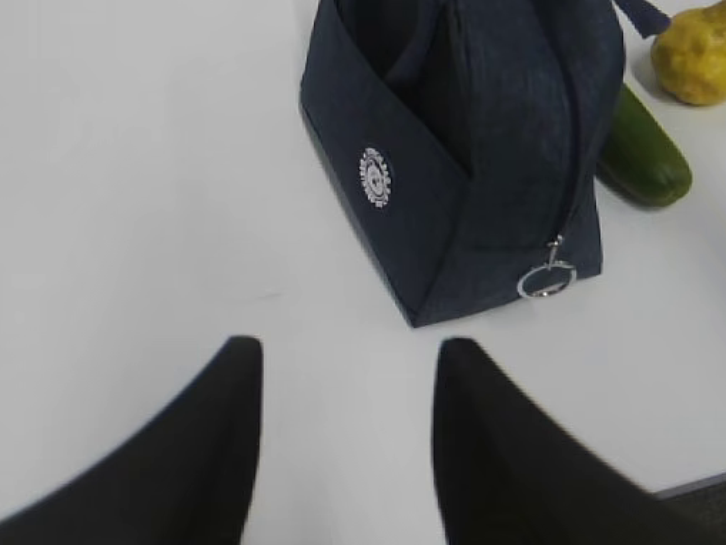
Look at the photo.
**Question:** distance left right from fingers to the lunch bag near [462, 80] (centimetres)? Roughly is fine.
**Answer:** 5 cm right

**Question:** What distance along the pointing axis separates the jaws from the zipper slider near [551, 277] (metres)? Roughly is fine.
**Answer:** 0.23 m

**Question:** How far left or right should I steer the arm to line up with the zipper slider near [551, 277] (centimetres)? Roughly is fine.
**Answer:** 11 cm right

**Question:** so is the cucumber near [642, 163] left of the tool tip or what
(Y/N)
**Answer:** N

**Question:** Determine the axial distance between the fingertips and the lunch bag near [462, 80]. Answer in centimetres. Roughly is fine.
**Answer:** 19 cm

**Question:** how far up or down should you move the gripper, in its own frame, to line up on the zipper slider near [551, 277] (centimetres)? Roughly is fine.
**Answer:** 11 cm down

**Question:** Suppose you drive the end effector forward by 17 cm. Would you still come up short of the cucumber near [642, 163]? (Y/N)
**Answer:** Y

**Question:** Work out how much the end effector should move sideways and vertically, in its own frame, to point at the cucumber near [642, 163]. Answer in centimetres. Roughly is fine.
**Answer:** 19 cm right; 7 cm down

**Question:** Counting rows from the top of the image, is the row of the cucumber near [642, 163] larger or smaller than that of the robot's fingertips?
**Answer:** smaller

